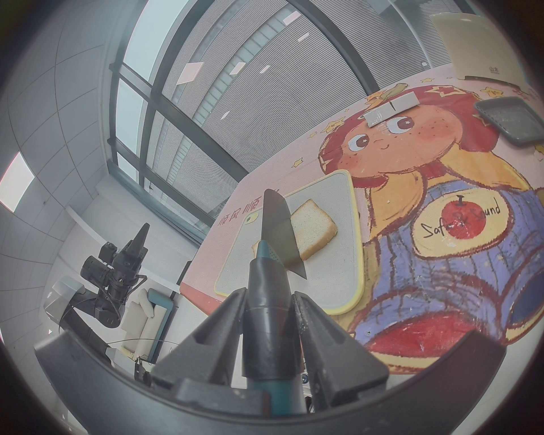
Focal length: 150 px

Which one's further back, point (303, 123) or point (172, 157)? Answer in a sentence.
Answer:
Comparing point (303, 123) with point (172, 157), the object at greater depth is point (172, 157).
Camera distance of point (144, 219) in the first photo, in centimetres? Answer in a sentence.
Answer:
In camera coordinates, point (144, 219) in the first photo has a depth of 245.3 cm.
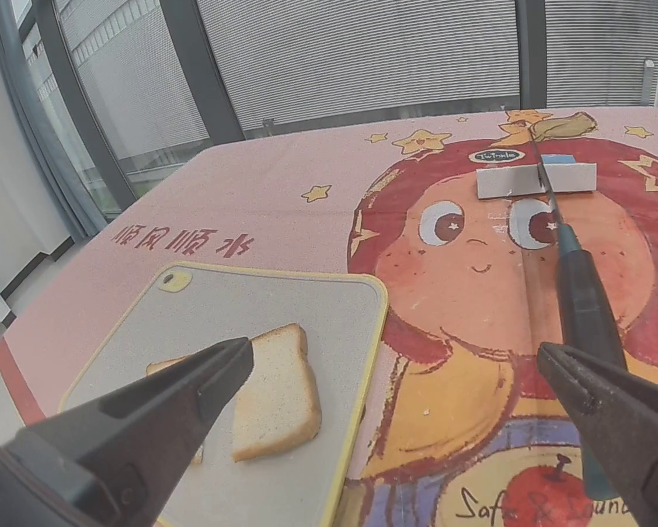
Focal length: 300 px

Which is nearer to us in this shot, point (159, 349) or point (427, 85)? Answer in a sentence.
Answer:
In this photo, of point (159, 349) and point (427, 85), the one closer to the camera is point (159, 349).
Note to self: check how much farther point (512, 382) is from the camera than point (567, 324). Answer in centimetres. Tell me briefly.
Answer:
Depth-wise, point (512, 382) exceeds point (567, 324) by 3.6 cm.
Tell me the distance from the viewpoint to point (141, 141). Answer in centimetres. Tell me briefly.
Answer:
Point (141, 141) sits 191.9 cm from the camera.
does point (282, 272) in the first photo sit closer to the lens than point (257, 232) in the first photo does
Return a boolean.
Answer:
true
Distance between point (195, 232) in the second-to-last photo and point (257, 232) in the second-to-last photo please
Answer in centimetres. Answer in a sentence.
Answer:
Between point (195, 232) in the second-to-last photo and point (257, 232) in the second-to-last photo, the distance is 317.0 cm.
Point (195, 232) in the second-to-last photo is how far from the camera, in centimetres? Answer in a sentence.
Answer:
The scene depth at point (195, 232) in the second-to-last photo is 297.4 cm.
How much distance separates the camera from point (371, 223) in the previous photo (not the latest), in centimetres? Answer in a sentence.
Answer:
The scene depth at point (371, 223) in the previous photo (not the latest) is 12.8 cm.
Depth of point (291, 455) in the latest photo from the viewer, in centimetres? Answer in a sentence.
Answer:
Point (291, 455) in the latest photo sits 15.6 cm from the camera.
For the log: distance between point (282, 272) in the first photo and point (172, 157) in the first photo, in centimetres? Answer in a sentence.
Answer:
The distance of point (282, 272) in the first photo from point (172, 157) in the first photo is about 225.5 cm.
